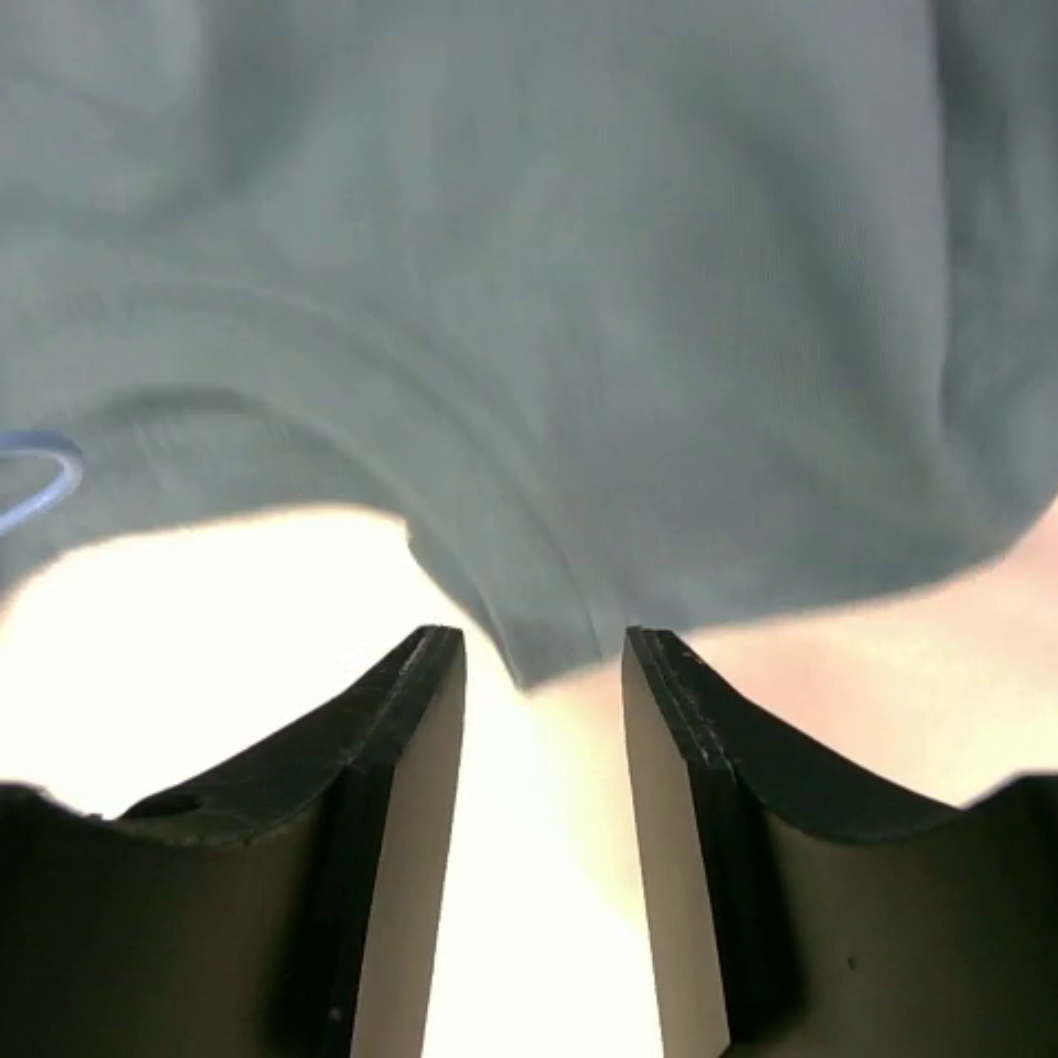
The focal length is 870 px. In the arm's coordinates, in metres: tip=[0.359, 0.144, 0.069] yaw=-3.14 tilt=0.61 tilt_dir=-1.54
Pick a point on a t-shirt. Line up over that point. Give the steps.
T-shirt: pixel (737, 309)
Where the gripper would land: (552, 538)
Gap right in the image ≈ 0.044 m
Gap up in the image ≈ 0.056 m
Image right, in the arm's axes = (cos(yaw), sin(yaw)) = (cos(-3.14), sin(-3.14)) = (-1.000, -0.002)
Image up, in the arm's axes = (-sin(yaw), cos(yaw)) = (0.002, -1.000)
Move = gap right × image right + gap up × image up = 0.044 × (-1.000, -0.002) + 0.056 × (0.002, -1.000) = (-0.044, -0.056) m
Goal = tip + move = (0.359, 0.144) + (-0.044, -0.056) = (0.315, 0.088) m
Distance to move = √((-0.044)² + (-0.056)²) = 0.071 m
Lined up before the move (within 0.02 m)? 0.071 ≥ 0.02, so no
